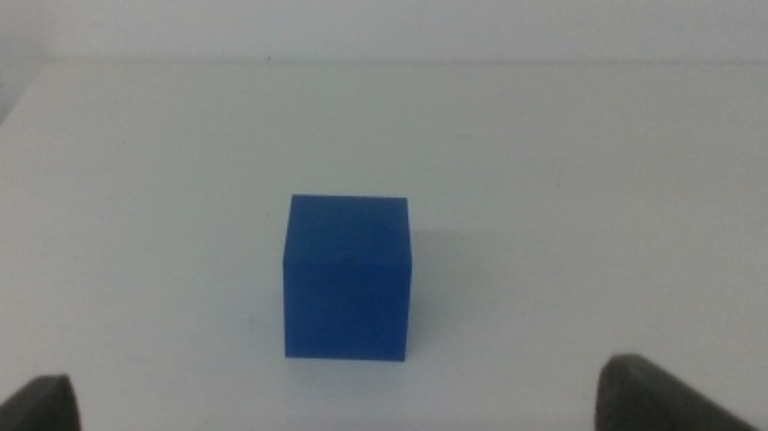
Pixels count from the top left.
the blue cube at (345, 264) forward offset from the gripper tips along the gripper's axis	19.4 centimeters
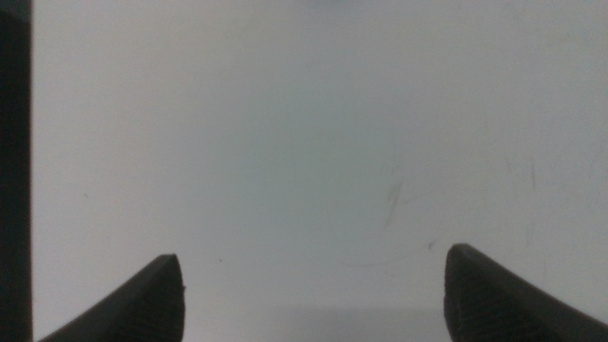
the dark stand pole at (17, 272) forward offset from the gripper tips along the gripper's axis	16.7 centimeters
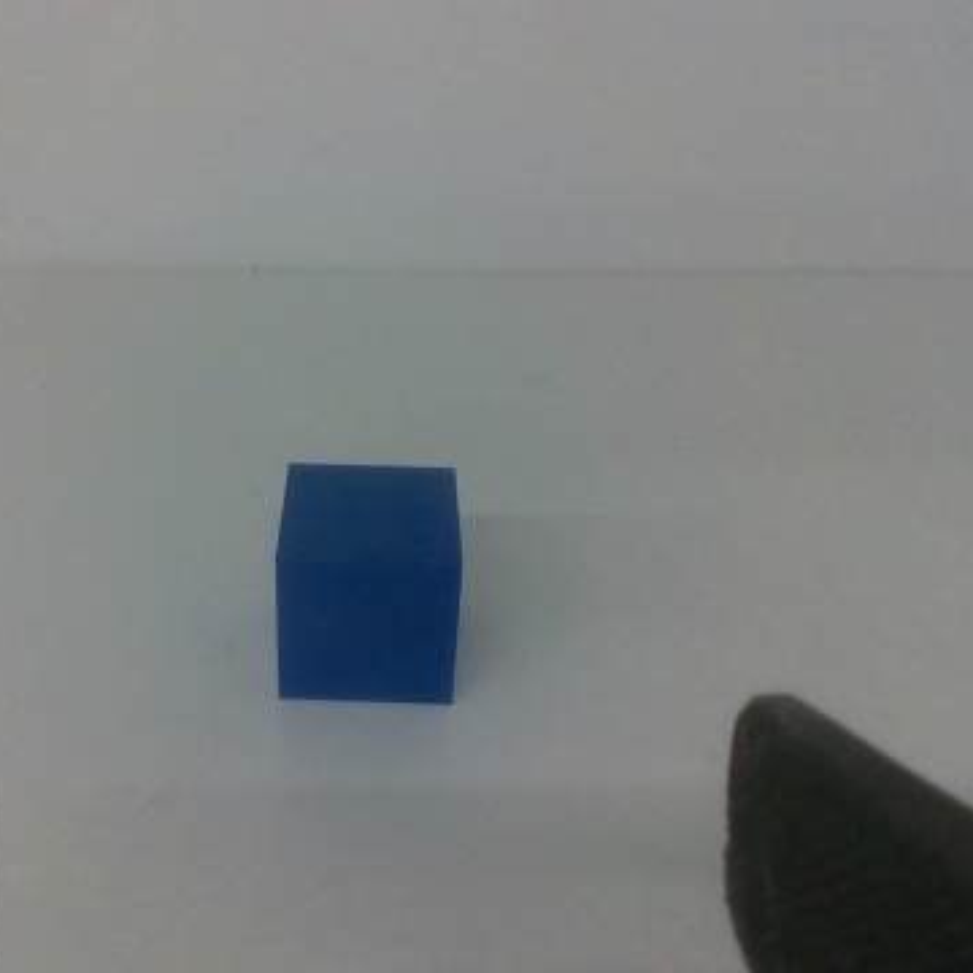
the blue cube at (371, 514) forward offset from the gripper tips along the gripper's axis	21.4 centimeters
